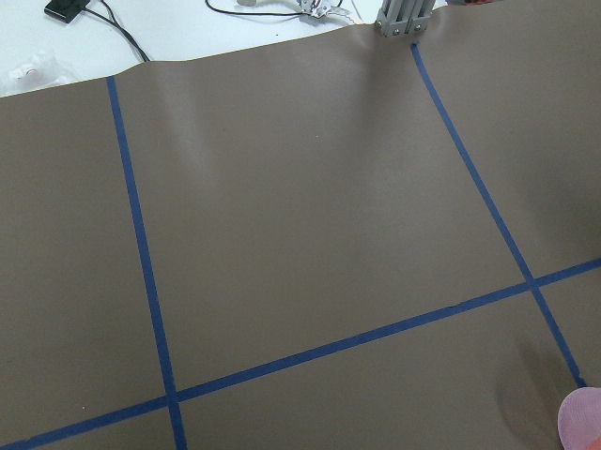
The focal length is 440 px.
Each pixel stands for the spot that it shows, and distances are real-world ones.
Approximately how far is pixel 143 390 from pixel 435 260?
335 millimetres

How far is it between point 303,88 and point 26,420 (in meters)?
0.474

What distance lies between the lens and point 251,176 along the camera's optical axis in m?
0.515

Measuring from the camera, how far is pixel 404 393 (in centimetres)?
43.8

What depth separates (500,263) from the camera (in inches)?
19.45

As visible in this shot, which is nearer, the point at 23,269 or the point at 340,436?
the point at 340,436

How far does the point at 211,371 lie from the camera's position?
43.5 cm

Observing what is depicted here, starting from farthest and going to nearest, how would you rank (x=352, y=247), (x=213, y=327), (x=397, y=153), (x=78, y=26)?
(x=78, y=26), (x=397, y=153), (x=352, y=247), (x=213, y=327)

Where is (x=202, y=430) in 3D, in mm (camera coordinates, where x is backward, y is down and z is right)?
(-415, 195, -93)

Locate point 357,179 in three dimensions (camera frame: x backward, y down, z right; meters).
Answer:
(-0.522, -0.057, 0.068)

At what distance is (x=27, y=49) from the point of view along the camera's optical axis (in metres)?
0.688

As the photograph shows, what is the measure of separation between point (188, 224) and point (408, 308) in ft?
0.853

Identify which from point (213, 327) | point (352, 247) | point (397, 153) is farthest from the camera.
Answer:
point (397, 153)

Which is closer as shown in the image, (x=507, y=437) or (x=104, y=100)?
(x=507, y=437)

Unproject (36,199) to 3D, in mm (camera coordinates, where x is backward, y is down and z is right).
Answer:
(-488, -31, -297)

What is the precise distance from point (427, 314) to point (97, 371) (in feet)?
1.123

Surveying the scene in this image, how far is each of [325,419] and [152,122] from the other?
0.392 meters

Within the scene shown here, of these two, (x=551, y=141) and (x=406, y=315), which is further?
(x=551, y=141)

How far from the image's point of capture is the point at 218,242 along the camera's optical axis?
1.586 feet

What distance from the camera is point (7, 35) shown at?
0.696 meters

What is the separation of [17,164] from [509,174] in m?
0.586

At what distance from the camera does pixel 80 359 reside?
1.413ft

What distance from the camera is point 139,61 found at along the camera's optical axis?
2.269 feet
